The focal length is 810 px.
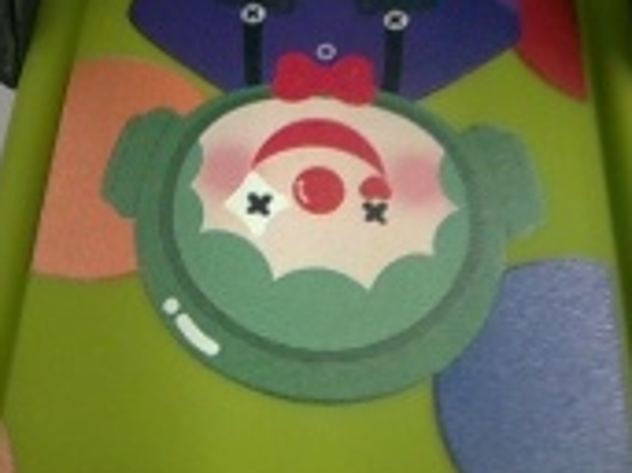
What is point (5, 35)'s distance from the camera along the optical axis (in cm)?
8.9

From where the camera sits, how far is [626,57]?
3.55 inches

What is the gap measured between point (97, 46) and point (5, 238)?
1.01 inches

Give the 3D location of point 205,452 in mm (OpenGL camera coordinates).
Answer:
(-10, -20, -73)

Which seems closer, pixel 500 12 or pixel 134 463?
pixel 134 463

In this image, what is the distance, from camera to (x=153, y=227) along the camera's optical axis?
83 mm

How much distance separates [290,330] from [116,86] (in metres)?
0.034

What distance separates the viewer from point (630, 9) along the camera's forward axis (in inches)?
3.66

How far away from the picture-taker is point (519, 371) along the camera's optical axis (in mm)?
78

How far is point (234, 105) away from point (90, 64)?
18mm

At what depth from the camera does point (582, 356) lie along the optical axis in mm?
79

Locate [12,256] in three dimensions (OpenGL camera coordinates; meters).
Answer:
(-0.031, -0.002, -0.079)

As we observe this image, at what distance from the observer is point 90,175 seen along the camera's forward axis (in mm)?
85

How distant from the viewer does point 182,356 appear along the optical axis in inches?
3.04

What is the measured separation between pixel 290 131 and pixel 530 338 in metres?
0.033

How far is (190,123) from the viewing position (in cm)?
8.7

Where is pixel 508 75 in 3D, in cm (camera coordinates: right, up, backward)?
(2.1, 1.8, -9.1)

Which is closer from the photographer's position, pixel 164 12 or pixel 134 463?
pixel 134 463

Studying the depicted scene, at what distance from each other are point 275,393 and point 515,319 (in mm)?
25

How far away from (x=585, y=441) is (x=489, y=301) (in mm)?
16
